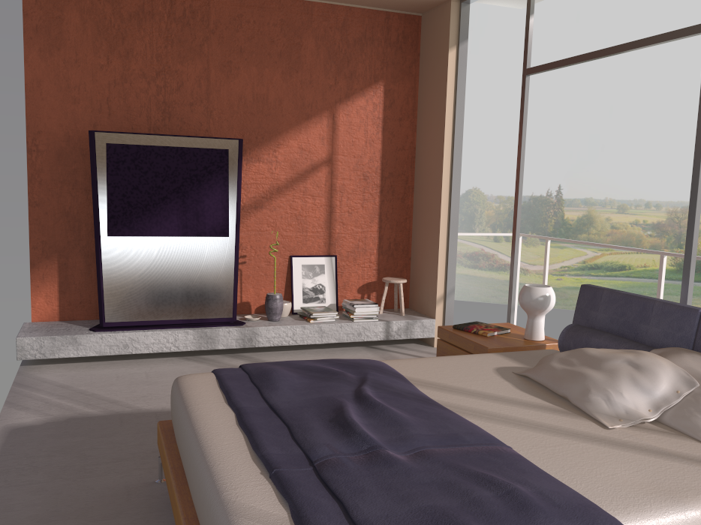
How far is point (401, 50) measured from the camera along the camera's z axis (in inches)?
253

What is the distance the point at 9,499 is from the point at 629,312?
319 centimetres

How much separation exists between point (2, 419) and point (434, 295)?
12.2 ft

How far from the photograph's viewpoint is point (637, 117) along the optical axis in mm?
20910

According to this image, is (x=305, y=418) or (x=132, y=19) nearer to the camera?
(x=305, y=418)

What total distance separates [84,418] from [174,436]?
135 cm

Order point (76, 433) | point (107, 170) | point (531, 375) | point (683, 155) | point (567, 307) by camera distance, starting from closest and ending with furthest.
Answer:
point (531, 375) < point (76, 433) < point (107, 170) < point (683, 155) < point (567, 307)

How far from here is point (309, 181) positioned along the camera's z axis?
6267 mm

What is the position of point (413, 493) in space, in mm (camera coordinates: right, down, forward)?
(183, 669, 1915)

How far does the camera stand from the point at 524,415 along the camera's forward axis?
8.96ft

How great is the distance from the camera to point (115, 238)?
5293mm

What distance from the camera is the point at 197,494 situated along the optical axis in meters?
2.19

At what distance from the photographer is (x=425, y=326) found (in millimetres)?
6224

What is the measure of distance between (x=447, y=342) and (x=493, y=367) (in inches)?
37.7

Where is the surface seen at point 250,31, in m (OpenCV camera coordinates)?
(-0.89, -2.05, 5.91)

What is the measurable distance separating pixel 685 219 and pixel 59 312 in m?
19.9

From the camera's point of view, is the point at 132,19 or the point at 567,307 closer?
the point at 132,19

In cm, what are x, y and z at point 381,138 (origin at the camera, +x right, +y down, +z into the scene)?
(30, -120, 647)

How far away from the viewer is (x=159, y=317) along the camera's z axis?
17.9 ft

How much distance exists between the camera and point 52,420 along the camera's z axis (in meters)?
4.06

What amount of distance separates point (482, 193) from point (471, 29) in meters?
5.45

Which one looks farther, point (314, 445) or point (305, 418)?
point (305, 418)

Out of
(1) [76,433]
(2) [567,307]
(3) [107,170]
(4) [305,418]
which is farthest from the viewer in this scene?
(2) [567,307]
